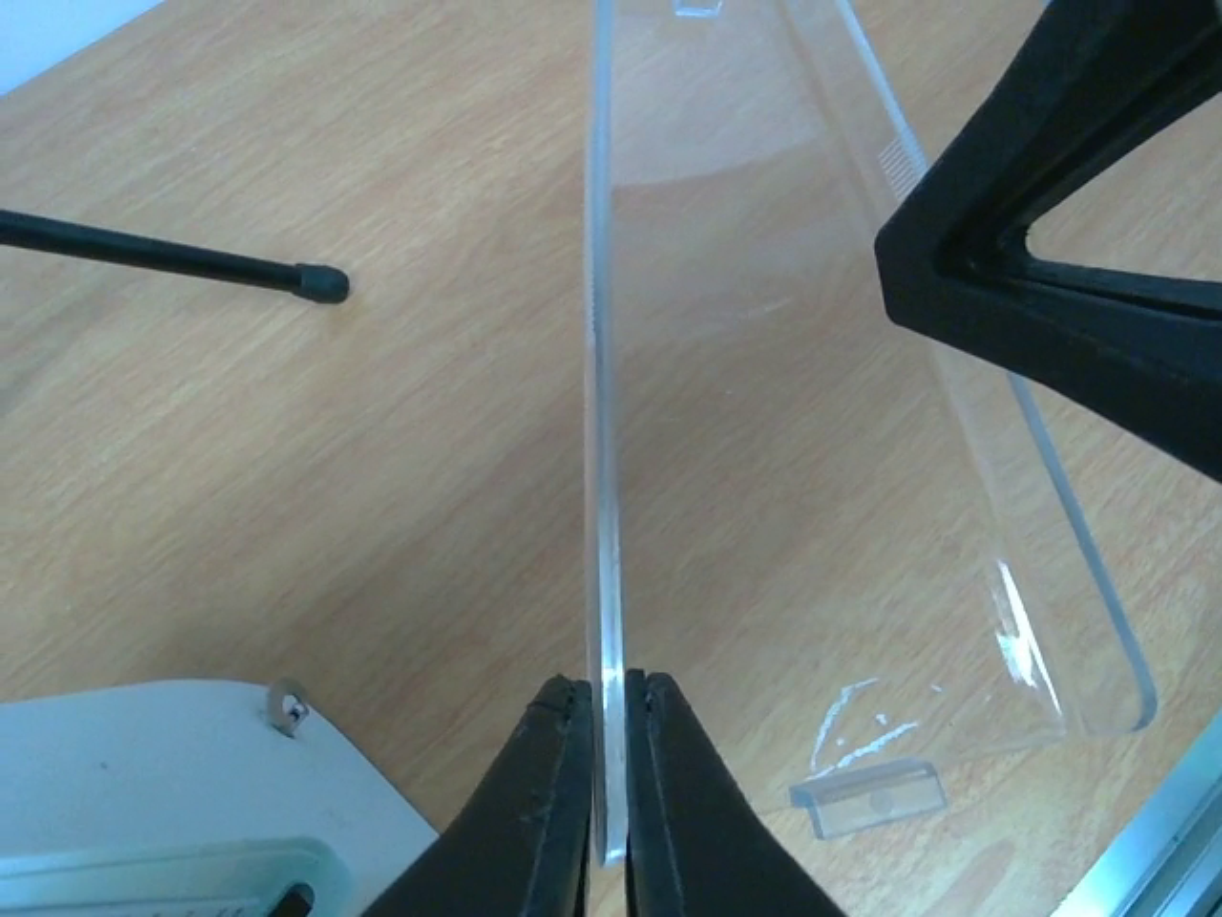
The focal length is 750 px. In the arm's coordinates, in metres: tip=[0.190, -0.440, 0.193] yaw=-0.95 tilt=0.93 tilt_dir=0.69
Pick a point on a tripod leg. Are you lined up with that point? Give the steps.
Tripod leg: at (312, 281)
Spot straight below the gripper: (659, 795)
Error right in the picture ≈ -0.158 m
Error up in the picture ≈ 0.219 m
Picture right, in the arm's axes = (cos(yaw), sin(yaw)) = (cos(-0.95), sin(-0.95)) = (0.582, -0.813)
Picture up, in the arm's axes = (-sin(yaw), cos(yaw)) = (0.813, 0.582)
Move = error right × picture right + error up × picture up = -0.158 × (0.582, -0.813) + 0.219 × (0.813, 0.582) = (0.086, 0.256) m
New position = tip + move = (0.190, -0.440) + (0.086, 0.256) = (0.276, -0.184) m
Length of the move = √(0.086² + 0.256²) = 0.270 m
Lined up (within 0.02 m)? 0.270 ≥ 0.02, so no
